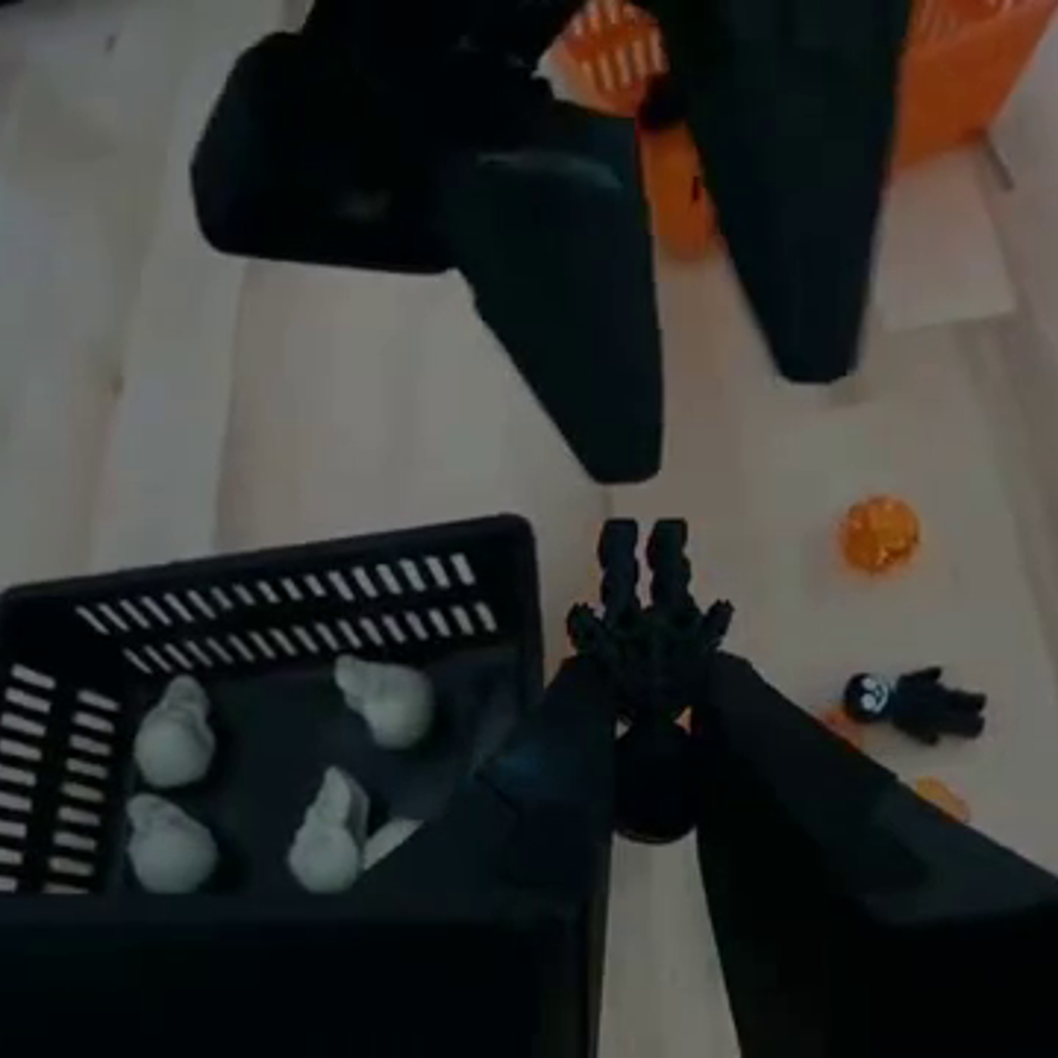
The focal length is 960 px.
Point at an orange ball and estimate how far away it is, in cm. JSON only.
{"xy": [877, 524], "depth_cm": 26.8}
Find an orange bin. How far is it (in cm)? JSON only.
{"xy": [974, 48], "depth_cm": 29.4}
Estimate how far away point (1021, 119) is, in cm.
33.9
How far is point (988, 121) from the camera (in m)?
0.334
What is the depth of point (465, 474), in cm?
31.7
